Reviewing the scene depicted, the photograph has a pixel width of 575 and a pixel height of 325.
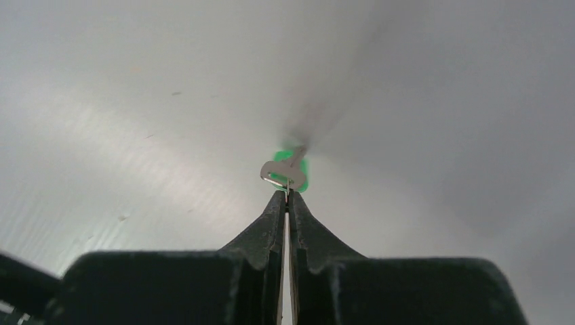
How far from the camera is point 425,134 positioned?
20.6 centimetres

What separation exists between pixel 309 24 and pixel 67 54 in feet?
0.466

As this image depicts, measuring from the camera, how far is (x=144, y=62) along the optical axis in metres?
0.172

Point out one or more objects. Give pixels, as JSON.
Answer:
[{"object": "green key", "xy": [293, 172]}]

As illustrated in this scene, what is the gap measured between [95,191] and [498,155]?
11.38 inches

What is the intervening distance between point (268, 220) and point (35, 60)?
0.565ft

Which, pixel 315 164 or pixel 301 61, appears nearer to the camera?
pixel 301 61

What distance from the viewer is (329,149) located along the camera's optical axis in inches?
7.95

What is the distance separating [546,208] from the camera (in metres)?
0.239

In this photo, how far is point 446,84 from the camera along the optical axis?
0.196 meters

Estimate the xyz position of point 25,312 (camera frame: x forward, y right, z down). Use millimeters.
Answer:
(221, -202, 115)

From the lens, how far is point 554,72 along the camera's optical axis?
7.94 inches

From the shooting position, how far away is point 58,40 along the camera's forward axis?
0.164 meters

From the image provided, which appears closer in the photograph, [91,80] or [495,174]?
[91,80]

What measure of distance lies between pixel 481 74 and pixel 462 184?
8.2 cm

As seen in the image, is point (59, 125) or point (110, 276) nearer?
point (110, 276)

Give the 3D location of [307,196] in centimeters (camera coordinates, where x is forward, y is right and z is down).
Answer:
(21.1, 1.3, 2.5)

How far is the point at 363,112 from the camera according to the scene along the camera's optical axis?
0.644ft
